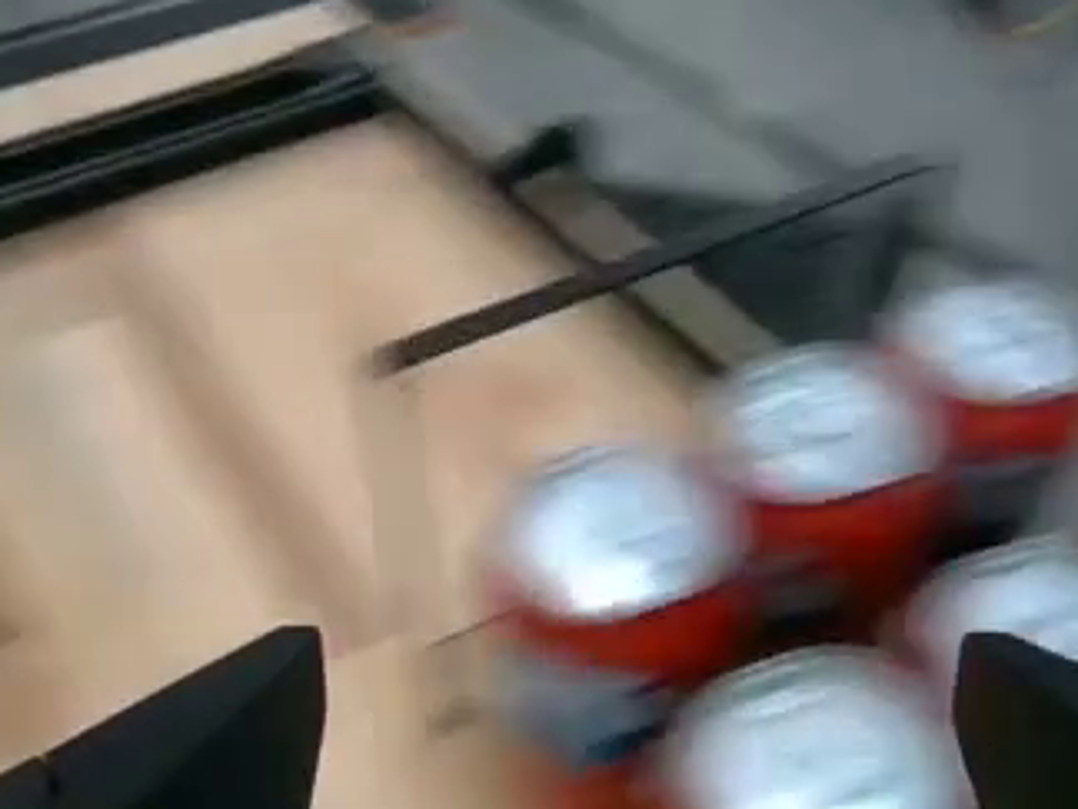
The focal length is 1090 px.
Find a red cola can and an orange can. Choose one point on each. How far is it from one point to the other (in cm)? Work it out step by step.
Red cola can: pixel (1003, 341), depth ≈ 30.3 cm
Orange can: pixel (823, 434), depth ≈ 28.3 cm
Gap in the image plane ≈ 6.2 cm
Depth gap = 30.3 - 28.3 = 2.0 cm
Total distance = √(gap in the image plane² + depth gap²) = √(6.2² + 2.0²) = 6.5 cm
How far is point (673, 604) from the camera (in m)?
0.250
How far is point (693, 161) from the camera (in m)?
2.275
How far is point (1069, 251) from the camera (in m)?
2.043
